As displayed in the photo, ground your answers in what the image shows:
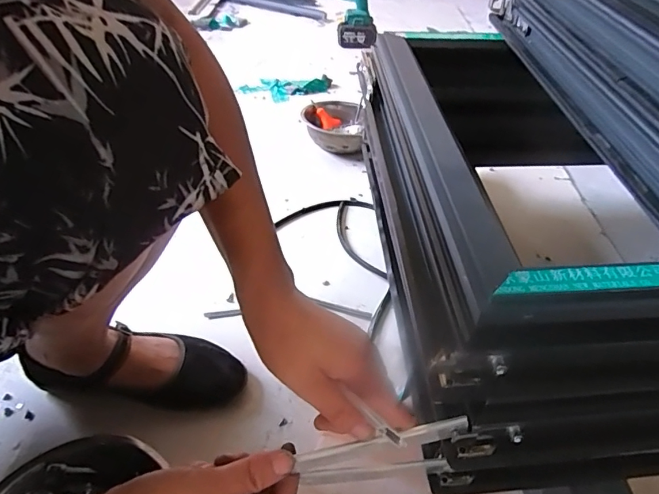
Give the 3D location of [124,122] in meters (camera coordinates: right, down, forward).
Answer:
(-0.094, -0.057, 0.223)

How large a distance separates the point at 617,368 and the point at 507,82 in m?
0.530

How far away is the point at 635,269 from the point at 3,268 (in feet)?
1.191

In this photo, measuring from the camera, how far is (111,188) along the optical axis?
0.242 m

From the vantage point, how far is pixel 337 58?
1.414 metres

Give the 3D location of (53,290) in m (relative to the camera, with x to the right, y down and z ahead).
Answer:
(-0.164, 0.027, 0.286)

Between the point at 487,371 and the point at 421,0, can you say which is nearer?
the point at 487,371

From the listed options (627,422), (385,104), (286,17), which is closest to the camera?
(627,422)

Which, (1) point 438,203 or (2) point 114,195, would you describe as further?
(1) point 438,203

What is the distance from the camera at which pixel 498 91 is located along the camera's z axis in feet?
2.269

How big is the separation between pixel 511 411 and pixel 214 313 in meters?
0.452

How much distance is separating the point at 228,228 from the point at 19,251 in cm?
12.2

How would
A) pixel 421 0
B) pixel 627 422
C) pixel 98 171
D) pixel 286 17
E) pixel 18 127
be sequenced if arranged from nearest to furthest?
pixel 18 127
pixel 98 171
pixel 627 422
pixel 286 17
pixel 421 0

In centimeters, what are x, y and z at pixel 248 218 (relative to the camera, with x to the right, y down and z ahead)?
(-5.6, -2.0, 32.8)

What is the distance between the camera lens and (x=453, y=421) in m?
0.311

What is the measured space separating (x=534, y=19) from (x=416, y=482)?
1.918 feet

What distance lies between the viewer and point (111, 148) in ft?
0.743

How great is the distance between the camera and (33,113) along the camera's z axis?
20.3cm

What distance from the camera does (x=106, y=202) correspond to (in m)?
0.244

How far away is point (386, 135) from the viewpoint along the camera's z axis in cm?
52.8

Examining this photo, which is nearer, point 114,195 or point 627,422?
point 114,195

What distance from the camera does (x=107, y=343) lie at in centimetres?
49.3

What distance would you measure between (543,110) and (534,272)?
50.7 cm
